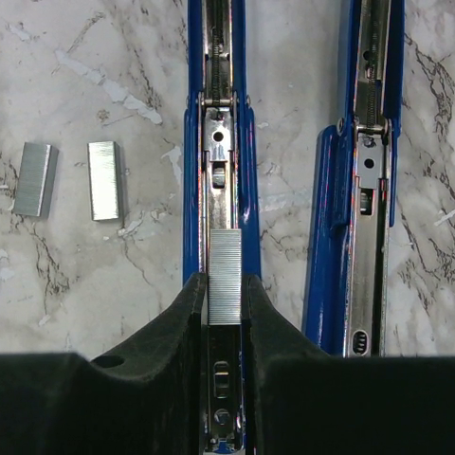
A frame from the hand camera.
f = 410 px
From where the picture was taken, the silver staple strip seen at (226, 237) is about 14.8 cm away.
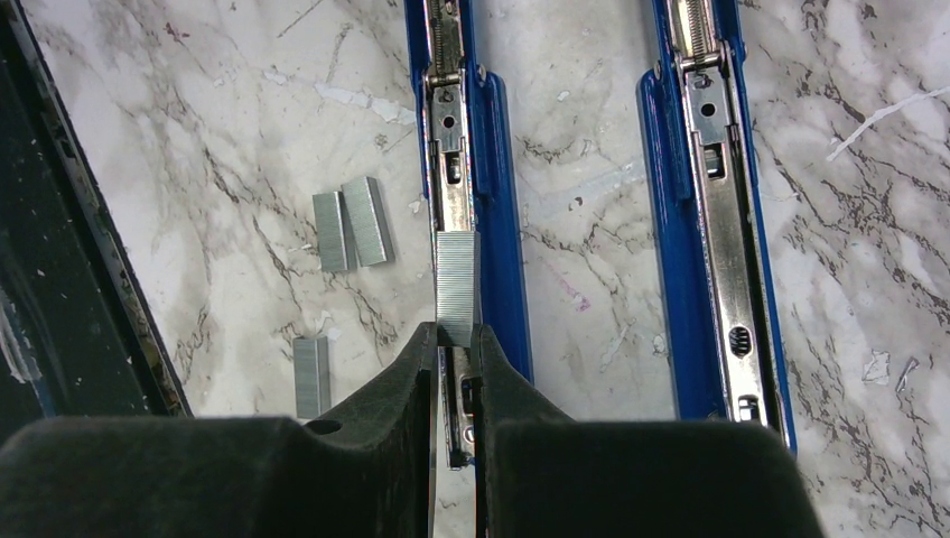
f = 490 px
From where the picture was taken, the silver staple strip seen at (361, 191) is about 19.7 cm away.
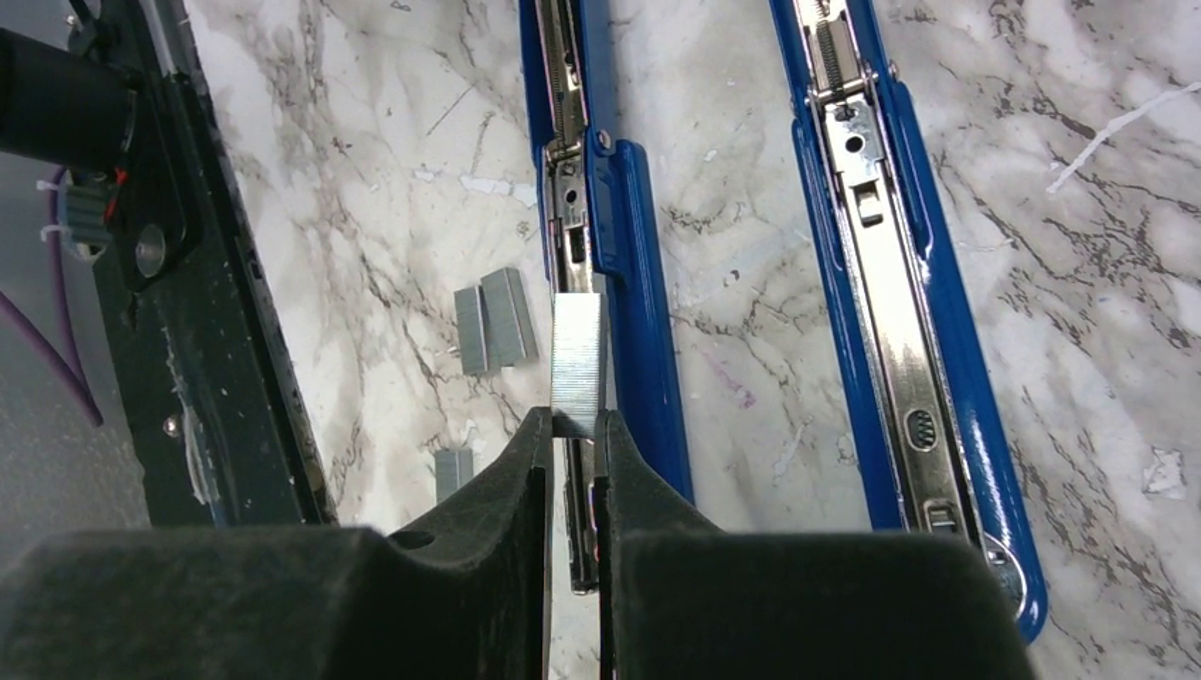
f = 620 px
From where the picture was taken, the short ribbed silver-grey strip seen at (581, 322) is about 14.9 cm away.
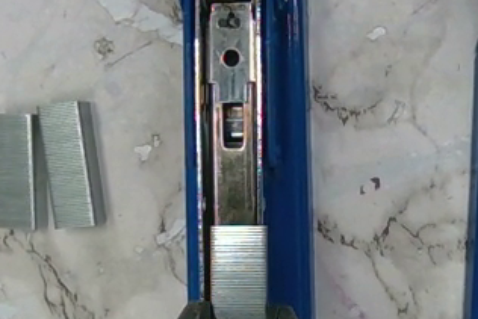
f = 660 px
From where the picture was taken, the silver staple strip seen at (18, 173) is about 18.5 cm away.
